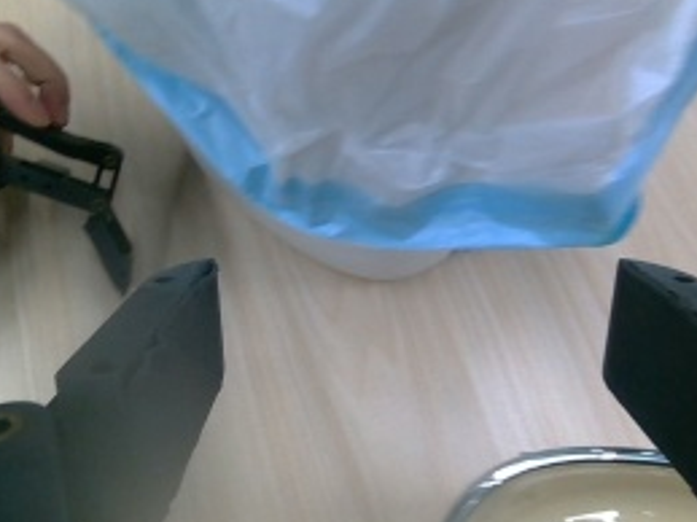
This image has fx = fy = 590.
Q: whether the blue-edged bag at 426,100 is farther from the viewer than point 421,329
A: nope
